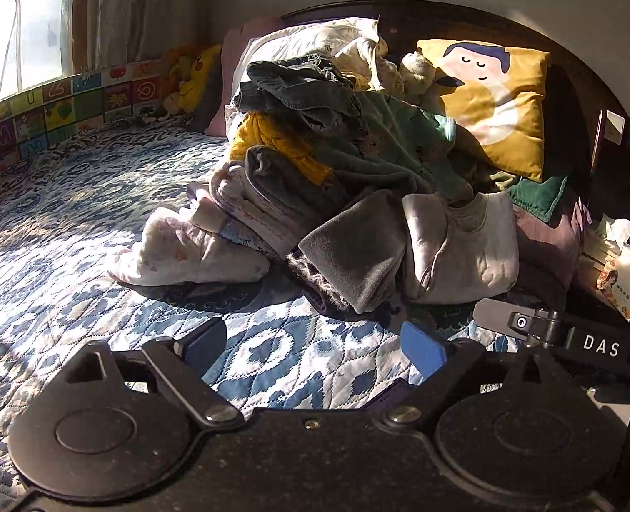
the point at (81, 216) camera distance (millimeters): 625
depth of the point at (291, 31) (millimeters): 770
farther object (the point at (287, 110) | the point at (500, 27)): point at (500, 27)
camera-to-point at (196, 129) distance (millimeters): 1307
